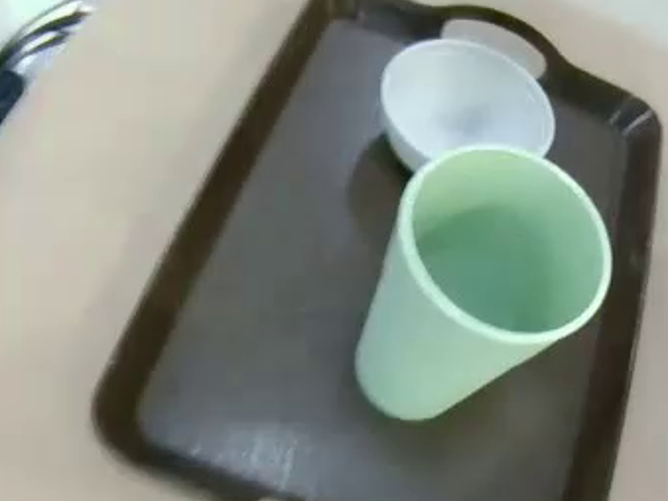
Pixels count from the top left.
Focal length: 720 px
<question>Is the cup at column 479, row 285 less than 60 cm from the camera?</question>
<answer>yes</answer>
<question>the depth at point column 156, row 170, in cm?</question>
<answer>Point column 156, row 170 sits about 46.0 cm away.</answer>
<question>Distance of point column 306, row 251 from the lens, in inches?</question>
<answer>17.4 in from the camera.</answer>
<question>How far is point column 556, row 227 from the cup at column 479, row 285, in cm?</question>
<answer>Approximately 7.4 cm.</answer>
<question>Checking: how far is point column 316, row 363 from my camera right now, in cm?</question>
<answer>About 40.7 cm.</answer>
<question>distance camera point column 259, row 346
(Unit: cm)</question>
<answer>It's about 40.8 cm away.</answer>
